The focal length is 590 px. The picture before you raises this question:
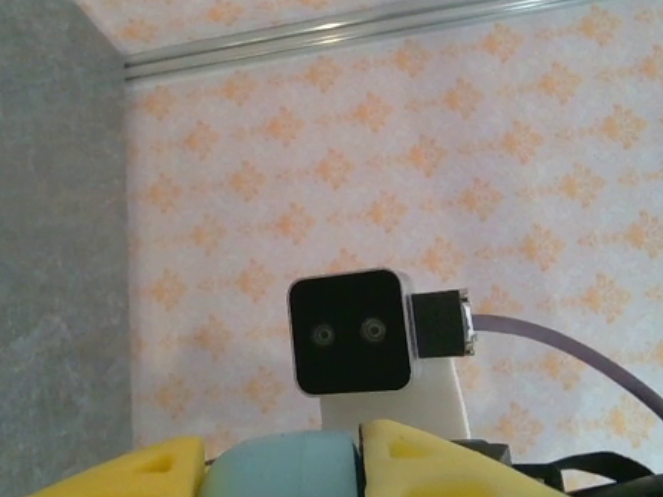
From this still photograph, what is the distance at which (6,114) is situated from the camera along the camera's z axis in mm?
515

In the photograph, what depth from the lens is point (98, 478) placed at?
75mm

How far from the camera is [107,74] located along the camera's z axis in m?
0.75

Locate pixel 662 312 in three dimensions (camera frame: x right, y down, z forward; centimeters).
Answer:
(39.0, 7.5, 72.9)

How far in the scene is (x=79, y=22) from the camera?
0.68 m

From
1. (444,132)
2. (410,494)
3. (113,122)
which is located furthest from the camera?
(444,132)

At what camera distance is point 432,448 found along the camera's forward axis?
0.268ft

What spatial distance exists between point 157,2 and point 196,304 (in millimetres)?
404

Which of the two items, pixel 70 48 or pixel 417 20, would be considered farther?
pixel 417 20

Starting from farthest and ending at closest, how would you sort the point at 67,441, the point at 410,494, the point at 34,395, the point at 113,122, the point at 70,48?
1. the point at 113,122
2. the point at 70,48
3. the point at 67,441
4. the point at 34,395
5. the point at 410,494

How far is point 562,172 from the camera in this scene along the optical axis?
2.534 feet

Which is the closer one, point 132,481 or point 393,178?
point 132,481

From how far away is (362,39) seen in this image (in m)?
0.82

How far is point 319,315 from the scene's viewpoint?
20.3 centimetres

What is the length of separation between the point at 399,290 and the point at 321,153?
63.1 centimetres

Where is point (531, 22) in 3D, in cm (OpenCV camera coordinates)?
(27.0, -30.6, 81.2)

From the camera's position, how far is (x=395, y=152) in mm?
799

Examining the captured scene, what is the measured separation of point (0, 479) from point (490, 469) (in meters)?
0.51

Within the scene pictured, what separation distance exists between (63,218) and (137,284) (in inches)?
8.67

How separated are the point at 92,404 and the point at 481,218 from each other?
1.709 feet

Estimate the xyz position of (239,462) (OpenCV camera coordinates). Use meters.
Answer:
(-0.013, 0.030, 0.081)

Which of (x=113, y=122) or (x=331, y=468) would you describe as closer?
(x=331, y=468)

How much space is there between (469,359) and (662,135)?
0.37 m
